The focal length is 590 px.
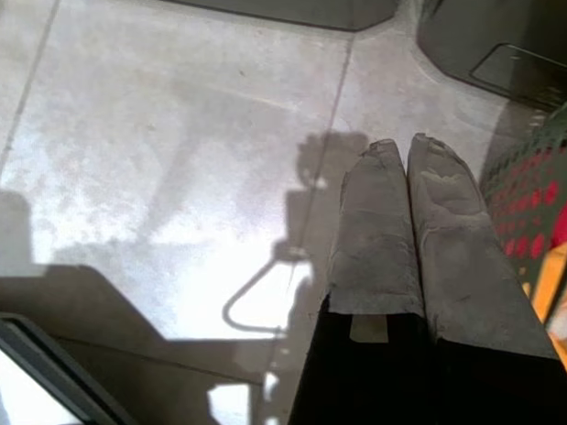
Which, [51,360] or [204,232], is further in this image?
[204,232]

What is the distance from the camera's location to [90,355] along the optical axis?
0.66 metres

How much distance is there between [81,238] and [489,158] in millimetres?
465

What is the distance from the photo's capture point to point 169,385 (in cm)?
66.0

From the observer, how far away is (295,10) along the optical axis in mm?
632

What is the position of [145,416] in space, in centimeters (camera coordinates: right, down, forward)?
(-14.4, 21.4, 65.9)

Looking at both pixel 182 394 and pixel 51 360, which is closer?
pixel 51 360

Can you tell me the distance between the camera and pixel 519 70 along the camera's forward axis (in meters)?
0.58

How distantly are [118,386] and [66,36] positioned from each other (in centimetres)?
38.8

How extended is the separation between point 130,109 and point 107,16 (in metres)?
0.11

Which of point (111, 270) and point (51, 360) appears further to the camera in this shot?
point (111, 270)

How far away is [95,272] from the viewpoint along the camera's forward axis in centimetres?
66.8

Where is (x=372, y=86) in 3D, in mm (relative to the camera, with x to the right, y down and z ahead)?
(104, -147, 679)

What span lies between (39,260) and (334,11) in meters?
0.41

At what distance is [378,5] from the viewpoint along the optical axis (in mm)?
606

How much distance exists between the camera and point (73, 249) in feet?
2.20

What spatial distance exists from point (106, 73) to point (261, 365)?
0.37 meters

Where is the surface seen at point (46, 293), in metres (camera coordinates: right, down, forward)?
(-0.249, 0.085, 0.668)

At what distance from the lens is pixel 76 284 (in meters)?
0.67

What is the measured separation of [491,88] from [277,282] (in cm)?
32.9

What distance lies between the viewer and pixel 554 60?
1.758ft
